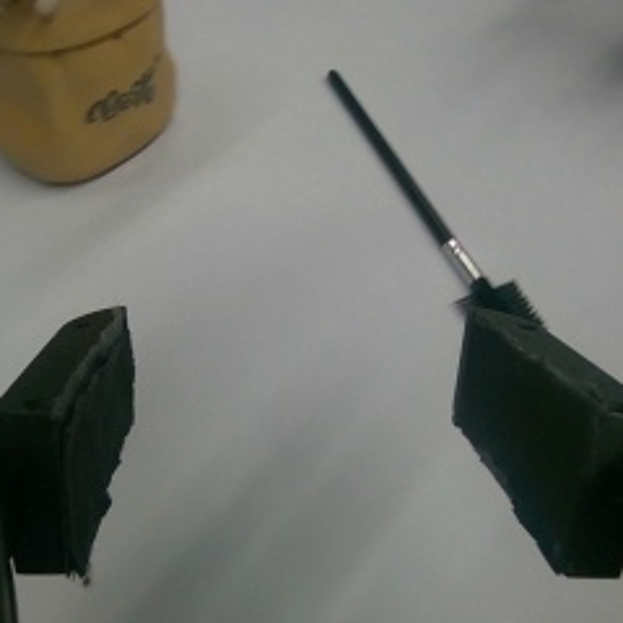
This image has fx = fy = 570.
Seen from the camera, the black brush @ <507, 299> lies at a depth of 8.3 in.
